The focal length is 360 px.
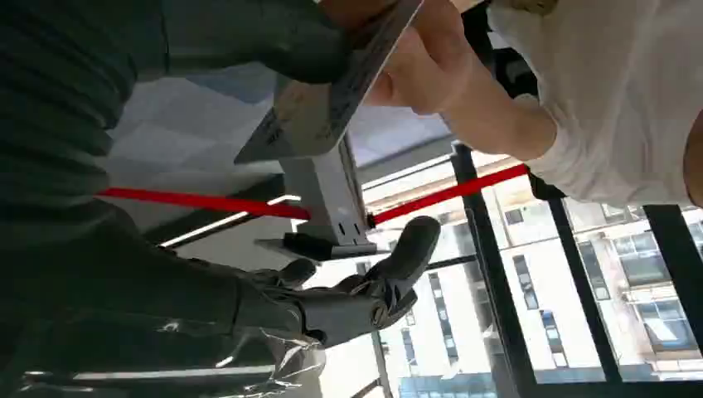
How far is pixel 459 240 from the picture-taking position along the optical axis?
3575 mm

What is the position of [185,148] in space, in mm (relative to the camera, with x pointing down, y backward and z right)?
(-373, -2486, -1160)

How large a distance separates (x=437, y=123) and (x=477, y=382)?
96.37 inches

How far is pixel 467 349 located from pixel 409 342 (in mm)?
596

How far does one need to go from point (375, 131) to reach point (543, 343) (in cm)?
230.9

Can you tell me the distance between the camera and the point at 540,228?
10.374ft

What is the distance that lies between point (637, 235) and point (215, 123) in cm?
326.9

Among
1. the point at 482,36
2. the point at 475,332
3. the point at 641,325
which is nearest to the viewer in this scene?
the point at 482,36

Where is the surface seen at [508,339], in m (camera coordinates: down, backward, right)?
(1.200, -3.097, 1.360)

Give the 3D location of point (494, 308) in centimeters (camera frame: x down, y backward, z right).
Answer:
(96.0, -319.2, 127.3)

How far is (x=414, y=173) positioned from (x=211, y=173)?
78.53 inches

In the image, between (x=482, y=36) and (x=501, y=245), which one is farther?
(x=501, y=245)

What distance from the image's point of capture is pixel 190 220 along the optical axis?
4122mm

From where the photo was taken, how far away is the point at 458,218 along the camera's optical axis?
360.9 cm

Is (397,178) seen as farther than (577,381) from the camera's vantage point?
Yes

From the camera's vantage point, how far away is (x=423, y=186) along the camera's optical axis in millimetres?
3833

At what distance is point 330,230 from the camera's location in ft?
4.082

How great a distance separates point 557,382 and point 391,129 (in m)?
2.533

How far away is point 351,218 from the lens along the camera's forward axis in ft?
4.558

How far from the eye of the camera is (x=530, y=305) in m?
3.137

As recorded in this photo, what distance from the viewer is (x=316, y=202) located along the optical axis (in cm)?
129.2

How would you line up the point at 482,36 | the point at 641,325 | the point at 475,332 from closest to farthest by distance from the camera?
the point at 482,36 < the point at 641,325 < the point at 475,332
